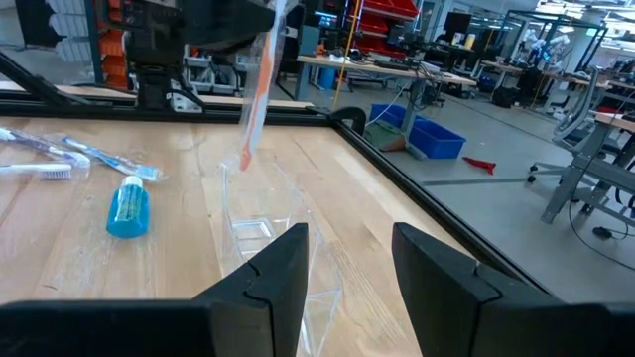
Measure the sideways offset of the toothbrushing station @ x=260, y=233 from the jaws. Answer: Around 78 mm left.
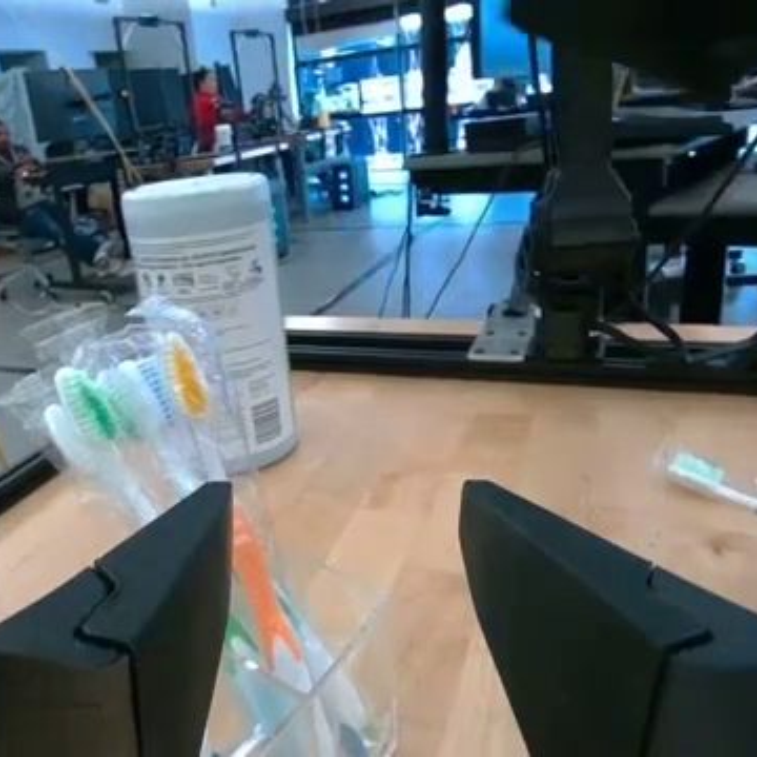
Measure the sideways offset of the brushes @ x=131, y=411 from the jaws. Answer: Around 62 mm left.
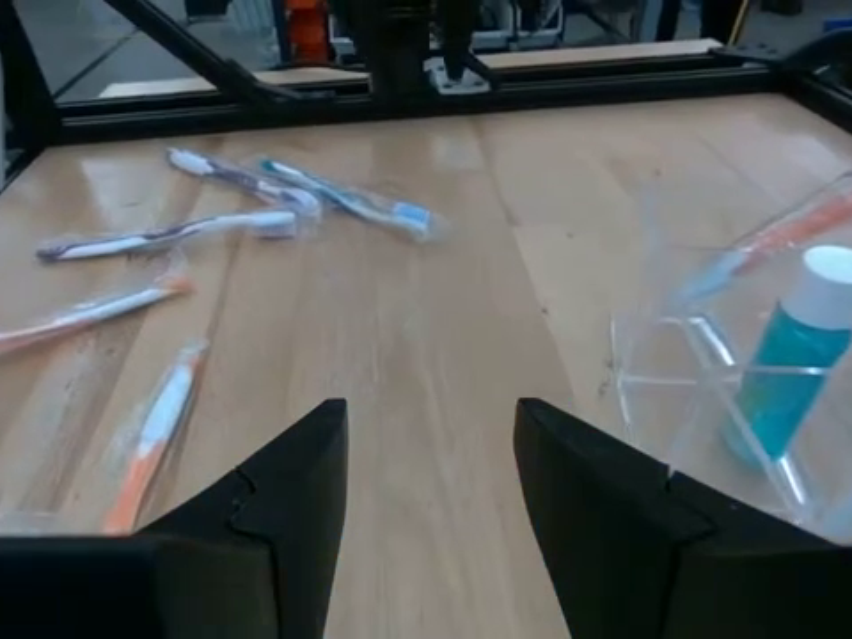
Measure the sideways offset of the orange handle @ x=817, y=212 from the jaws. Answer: Around 164 mm right.
